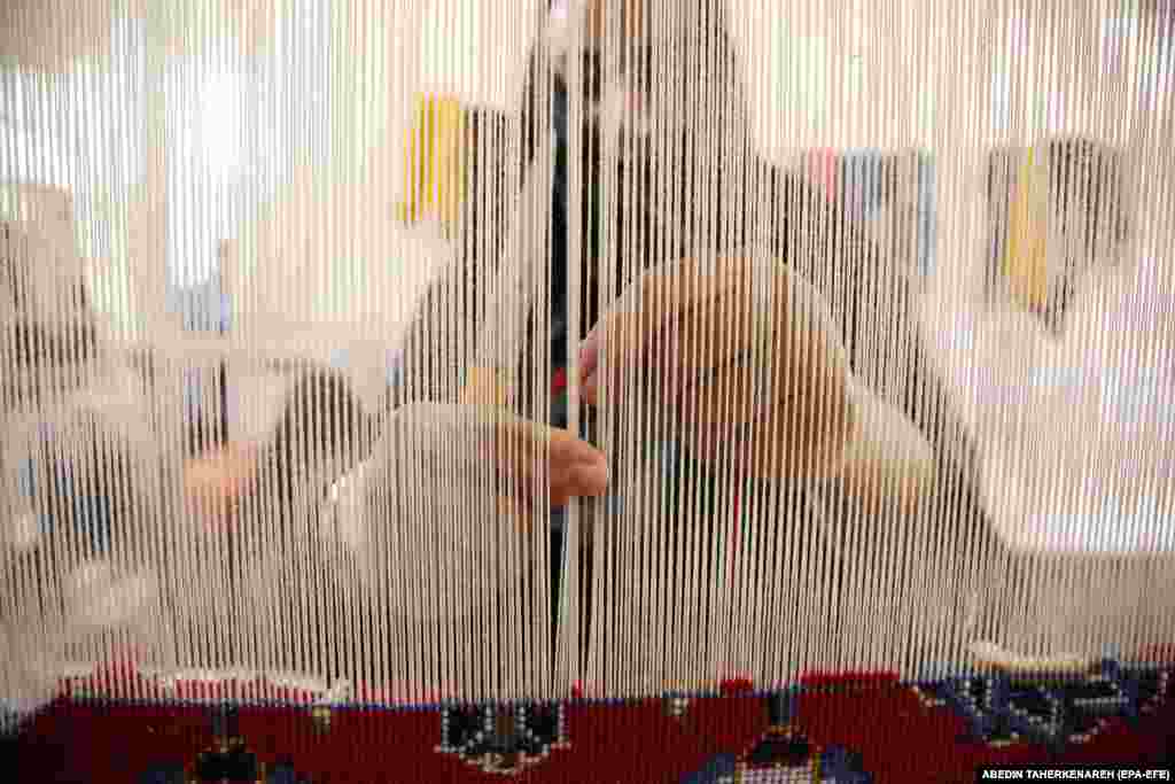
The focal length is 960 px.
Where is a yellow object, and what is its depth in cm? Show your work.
Position in the image: (1028, 238)
Opposite edges: (1027, 307), (1029, 147)
Size in pixels = sqrt((1029 - 1027)^2 + (307 - 147)^2) = 160 px
Real size: about 21.0 cm
Depth = focal length * real size / size in pixels = 960 * 21.0 / 160 = 126.0 cm
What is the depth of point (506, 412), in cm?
122.4
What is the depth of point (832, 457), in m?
1.258
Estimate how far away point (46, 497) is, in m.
1.243
